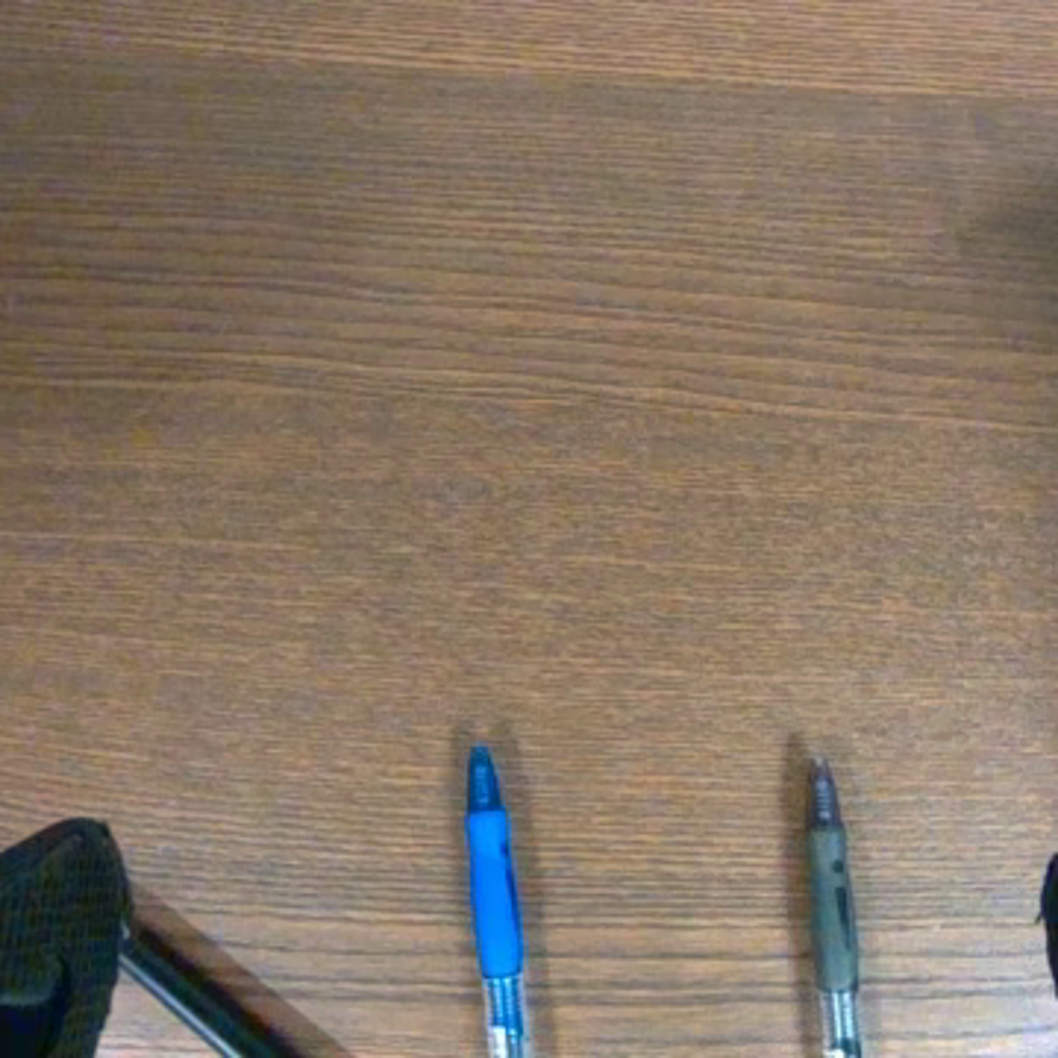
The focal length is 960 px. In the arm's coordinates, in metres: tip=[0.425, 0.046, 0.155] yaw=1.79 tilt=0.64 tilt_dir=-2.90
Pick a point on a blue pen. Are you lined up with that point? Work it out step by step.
Blue pen: at (492, 862)
Going straight down, the gripper lands at: (607, 768)
Error right in the picture ≈ -0.029 m
Error up in the picture ≈ -0.023 m
Picture right, in the arm's axes = (cos(yaw), sin(yaw)) = (cos(1.79), sin(1.79)) = (-0.217, 0.976)
Picture up, in the arm's axes = (-sin(yaw), cos(yaw)) = (-0.976, -0.217)
Move = error right × picture right + error up × picture up = -0.029 × (-0.217, 0.976) + (-0.023) × (-0.976, -0.217) = (0.029, -0.023) m
New position = tip + move = (0.425, 0.046) + (0.029, -0.023) = (0.454, 0.023) m
Length of the move = √(0.029² + (-0.023)²) = 0.037 m
Lined up (within 0.02 m)? 0.037 ≥ 0.02, so no
